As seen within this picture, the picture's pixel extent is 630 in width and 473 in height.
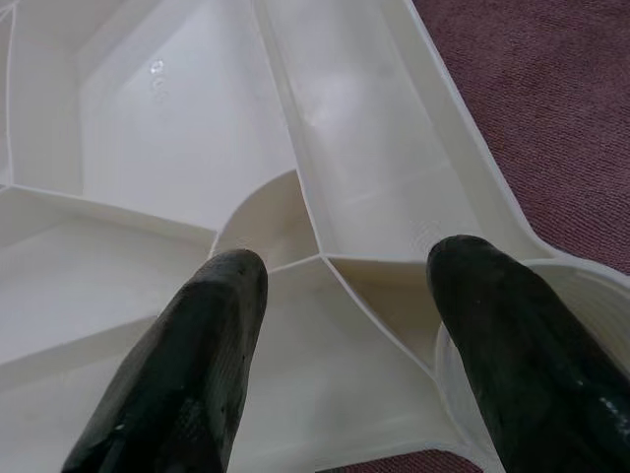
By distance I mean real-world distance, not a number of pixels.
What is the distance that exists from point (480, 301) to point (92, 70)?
25.6cm

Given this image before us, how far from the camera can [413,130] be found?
153mm

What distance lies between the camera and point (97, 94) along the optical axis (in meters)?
0.23

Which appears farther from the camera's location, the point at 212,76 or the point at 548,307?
the point at 212,76

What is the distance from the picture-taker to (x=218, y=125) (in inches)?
7.29

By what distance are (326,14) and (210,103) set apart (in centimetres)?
6.9

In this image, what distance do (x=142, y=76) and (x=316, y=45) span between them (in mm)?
102

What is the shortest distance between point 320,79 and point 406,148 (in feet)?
0.17

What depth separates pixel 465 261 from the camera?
0.09m

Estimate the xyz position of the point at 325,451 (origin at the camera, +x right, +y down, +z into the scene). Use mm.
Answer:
(2, 65, 121)

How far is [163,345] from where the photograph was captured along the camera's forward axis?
0.06m

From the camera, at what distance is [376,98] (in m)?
0.16

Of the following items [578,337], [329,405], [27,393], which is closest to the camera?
[578,337]

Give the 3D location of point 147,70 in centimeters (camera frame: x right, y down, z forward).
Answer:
(-9.3, -9.0, 21.8)

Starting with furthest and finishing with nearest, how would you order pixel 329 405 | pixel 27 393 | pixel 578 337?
pixel 27 393 > pixel 329 405 > pixel 578 337

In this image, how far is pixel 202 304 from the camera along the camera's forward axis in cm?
6.9

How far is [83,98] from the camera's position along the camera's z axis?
0.757ft

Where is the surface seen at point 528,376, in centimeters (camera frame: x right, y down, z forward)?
(3.2, 2.1, 6.1)

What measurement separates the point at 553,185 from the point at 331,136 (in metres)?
0.09

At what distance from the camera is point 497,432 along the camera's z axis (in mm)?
65

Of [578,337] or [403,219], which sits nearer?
[578,337]
